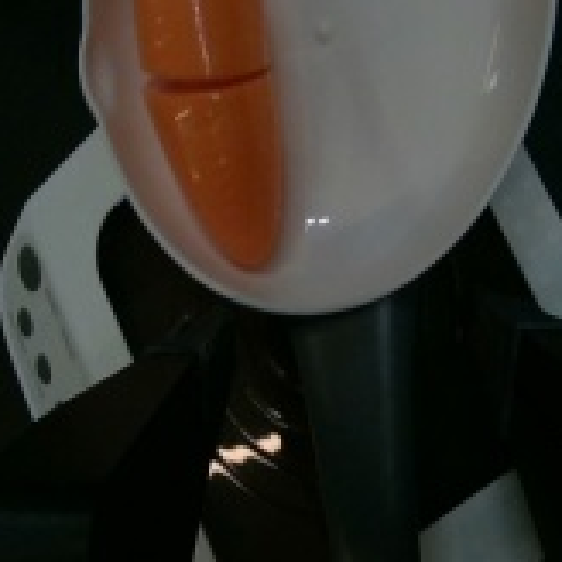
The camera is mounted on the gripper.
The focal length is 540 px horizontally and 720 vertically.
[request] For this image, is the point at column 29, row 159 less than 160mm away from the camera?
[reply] no
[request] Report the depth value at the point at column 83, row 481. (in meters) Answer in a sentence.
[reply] The point at column 83, row 481 is at a depth of 0.079m.
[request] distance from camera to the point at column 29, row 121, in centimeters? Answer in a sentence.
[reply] The point at column 29, row 121 lies at roughly 22.9cm from the camera.
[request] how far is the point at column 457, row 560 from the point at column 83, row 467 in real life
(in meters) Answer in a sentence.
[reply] The estimated distance from the point at column 457, row 560 to the point at column 83, row 467 is 0.114m.
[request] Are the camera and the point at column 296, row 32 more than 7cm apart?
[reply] yes
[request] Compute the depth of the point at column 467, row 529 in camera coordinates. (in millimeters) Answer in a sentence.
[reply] Along the camera's viewing axis, the point at column 467, row 529 is 152mm out.
